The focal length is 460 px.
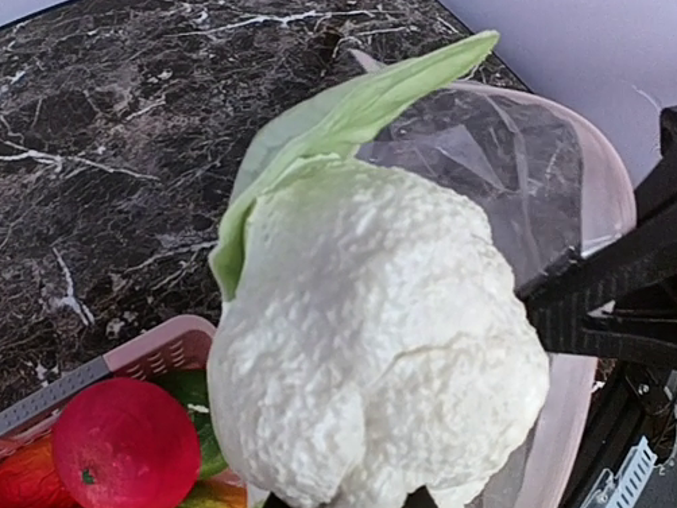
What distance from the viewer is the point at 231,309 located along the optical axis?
8.4cm

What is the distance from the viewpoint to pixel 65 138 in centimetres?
35.7

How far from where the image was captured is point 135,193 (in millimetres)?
360

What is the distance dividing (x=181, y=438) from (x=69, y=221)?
8.66 inches

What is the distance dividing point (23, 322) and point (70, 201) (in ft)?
0.355

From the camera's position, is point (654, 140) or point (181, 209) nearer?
point (181, 209)

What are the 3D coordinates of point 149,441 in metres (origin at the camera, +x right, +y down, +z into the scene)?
(-0.088, 0.087, 0.191)

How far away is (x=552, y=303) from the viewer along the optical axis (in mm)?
107

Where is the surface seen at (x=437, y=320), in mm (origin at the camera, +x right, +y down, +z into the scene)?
(16, 11, 72)

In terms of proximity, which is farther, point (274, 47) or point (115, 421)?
point (274, 47)

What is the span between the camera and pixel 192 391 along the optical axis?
262 millimetres

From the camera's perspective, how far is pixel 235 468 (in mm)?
75

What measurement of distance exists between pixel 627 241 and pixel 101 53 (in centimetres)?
48.7

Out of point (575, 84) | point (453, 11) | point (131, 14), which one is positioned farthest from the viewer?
point (453, 11)

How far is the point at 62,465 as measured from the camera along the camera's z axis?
179 mm

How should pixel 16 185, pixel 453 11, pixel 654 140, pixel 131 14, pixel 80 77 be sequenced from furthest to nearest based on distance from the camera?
pixel 453 11, pixel 654 140, pixel 131 14, pixel 80 77, pixel 16 185

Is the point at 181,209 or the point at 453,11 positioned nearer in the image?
the point at 181,209

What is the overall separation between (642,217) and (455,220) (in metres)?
0.065

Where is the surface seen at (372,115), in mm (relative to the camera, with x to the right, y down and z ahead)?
(7, -27, 86)

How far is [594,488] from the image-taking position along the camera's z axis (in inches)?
14.70

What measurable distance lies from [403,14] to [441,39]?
6.5 centimetres

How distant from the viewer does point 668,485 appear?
403 millimetres

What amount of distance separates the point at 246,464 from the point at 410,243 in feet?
0.149
